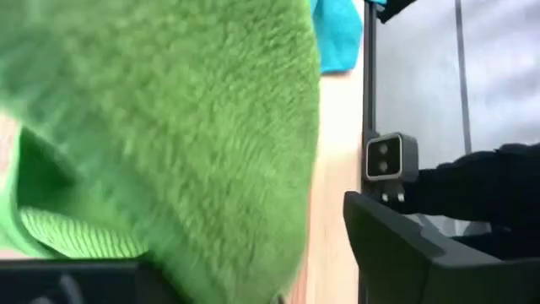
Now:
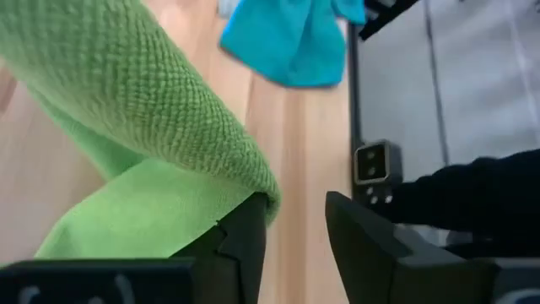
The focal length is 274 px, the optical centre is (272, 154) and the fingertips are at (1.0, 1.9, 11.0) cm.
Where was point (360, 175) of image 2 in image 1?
[371, 170]
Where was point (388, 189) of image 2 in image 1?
[400, 186]
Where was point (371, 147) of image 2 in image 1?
[384, 140]
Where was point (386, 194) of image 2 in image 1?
[398, 192]
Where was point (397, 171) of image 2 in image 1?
[412, 165]
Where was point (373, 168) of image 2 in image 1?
[385, 163]
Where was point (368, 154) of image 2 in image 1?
[380, 148]
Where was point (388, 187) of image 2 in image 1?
[400, 183]
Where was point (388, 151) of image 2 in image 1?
[402, 145]
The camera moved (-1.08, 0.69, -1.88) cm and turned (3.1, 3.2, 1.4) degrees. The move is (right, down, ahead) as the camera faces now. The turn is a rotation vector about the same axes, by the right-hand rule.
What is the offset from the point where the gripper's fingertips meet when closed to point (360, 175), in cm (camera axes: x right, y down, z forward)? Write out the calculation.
Match in image 1: (371, 170)
Lens distortion: small
Corrected for the turn = (371, 170) rotated by (-3.1, -3.2, -1.4) degrees = (355, 182)
Parallax in y = 182 - 175 = 7 px, too small to triangulate
Depth ≈ 31.2 cm
Right of the camera = (x - centre x) * depth / focal length = (360 - 272) * 31.2 / 274 = 10.0 cm
Down from the camera = (y - centre y) * depth / focal length = (175 - 154) * 31.2 / 274 = 2.4 cm
Offset = (right, down, depth) - fingertips = (10.0, 2.4, 31.2) - (1.0, 1.9, 11.0) = (9.0, 0.5, 20.2) cm
Between the fingers? no
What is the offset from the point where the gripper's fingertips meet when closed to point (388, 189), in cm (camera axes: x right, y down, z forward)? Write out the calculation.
Match in image 1: (400, 186)
Lens distortion: small
Corrected for the turn = (400, 186) rotated by (-3.1, -3.2, -1.4) degrees = (384, 197)
Parallax in y = 197 - 189 = 8 px, too small to triangulate
Depth ≈ 28.9 cm
Right of the camera = (x - centre x) * depth / focal length = (388 - 272) * 28.9 / 274 = 12.2 cm
Down from the camera = (y - centre y) * depth / focal length = (189 - 154) * 28.9 / 274 = 3.7 cm
Offset = (right, down, depth) - fingertips = (12.2, 3.7, 28.9) - (1.0, 1.9, 11.0) = (11.2, 1.8, 17.9) cm
Between the fingers? no
